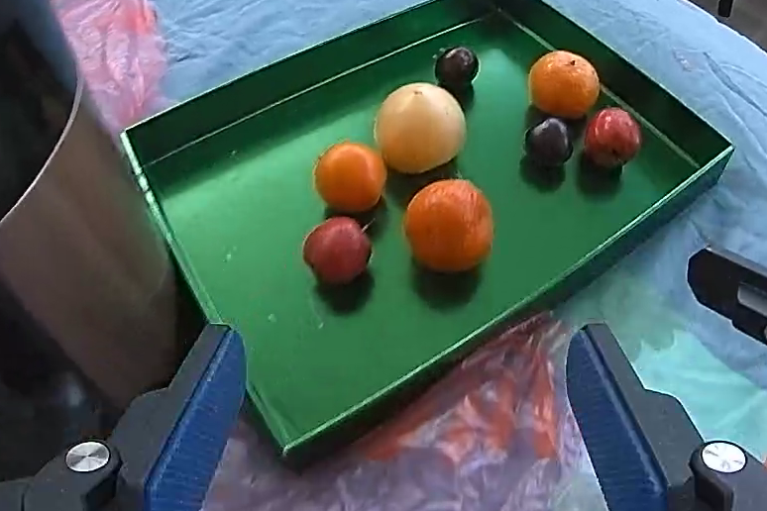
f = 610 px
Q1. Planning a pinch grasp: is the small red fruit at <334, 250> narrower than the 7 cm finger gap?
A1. Yes.

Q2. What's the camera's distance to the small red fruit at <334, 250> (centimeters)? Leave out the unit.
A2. 28.9

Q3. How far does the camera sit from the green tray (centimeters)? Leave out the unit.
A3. 36.0

